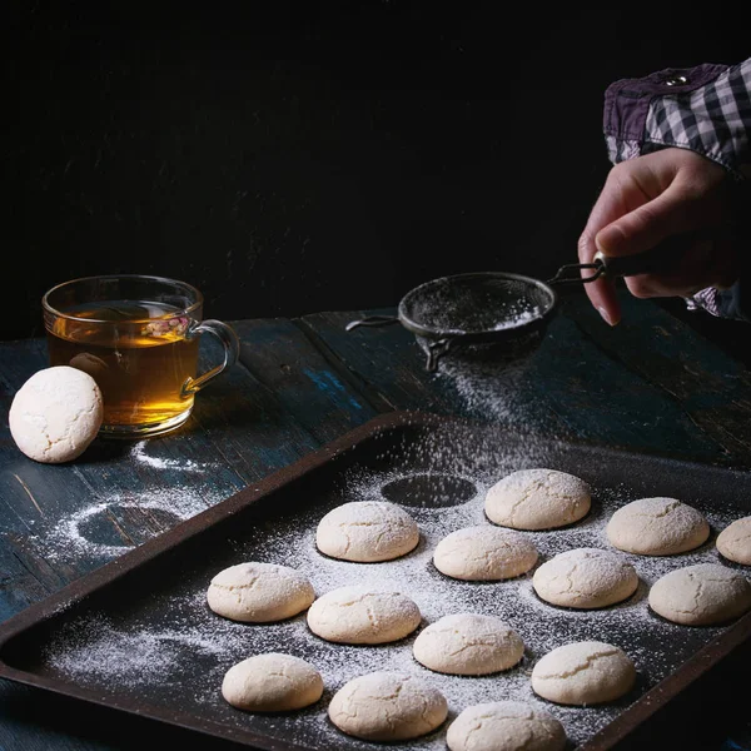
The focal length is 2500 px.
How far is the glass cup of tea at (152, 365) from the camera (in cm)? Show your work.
Edge pixels: (48, 353), (238, 353)
Physical size: about 10.4 cm
Size in pixels = 238 - 48 = 190 px
Depth = focal length * physical size / size in pixels = 2500 * 10.4 / 190 = 136.8 cm
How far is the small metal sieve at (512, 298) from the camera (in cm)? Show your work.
Edge pixels: (347, 329), (680, 238)
Physical size: about 17.5 cm
Size in pixels = sqrt((680 - 347)^2 + (329 - 238)^2) = 345 px
Depth = focal length * physical size / size in pixels = 2500 * 17.5 / 345 = 126.8 cm
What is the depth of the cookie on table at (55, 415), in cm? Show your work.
Edge pixels: (55, 366), (55, 464)
Physical size: about 5.2 cm
Size in pixels = 464 - 366 = 98 px
Depth = focal length * physical size / size in pixels = 2500 * 5.2 / 98 = 132.7 cm
